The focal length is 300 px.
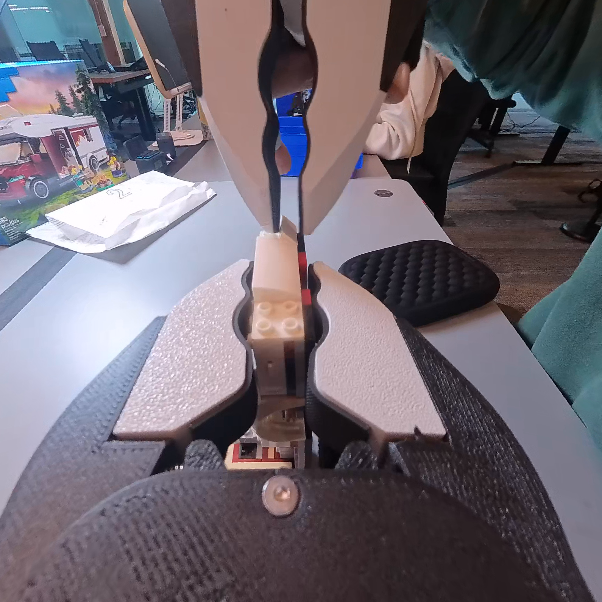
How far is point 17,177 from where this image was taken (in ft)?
1.432

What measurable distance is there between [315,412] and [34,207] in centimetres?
62.1

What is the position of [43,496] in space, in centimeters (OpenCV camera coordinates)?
(-4.5, 3.4, 5.2)

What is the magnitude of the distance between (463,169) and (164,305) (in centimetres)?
319.5

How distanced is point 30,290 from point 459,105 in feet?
3.778

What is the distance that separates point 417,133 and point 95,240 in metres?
0.912

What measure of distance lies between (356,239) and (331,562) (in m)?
0.456

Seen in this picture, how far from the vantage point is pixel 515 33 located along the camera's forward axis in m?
0.228

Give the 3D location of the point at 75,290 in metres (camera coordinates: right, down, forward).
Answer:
(-0.292, -0.015, 0.375)

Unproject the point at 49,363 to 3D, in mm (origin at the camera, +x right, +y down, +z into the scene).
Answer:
(-252, 61, 293)

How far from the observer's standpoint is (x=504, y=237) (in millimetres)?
1956

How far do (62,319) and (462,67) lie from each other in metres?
0.482

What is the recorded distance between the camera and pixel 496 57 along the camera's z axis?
0.800ft

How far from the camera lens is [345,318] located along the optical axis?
96 millimetres

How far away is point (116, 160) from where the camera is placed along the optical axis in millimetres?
580

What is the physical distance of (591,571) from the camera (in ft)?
0.648

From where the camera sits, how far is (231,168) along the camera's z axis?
115mm

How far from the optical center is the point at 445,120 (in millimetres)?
958
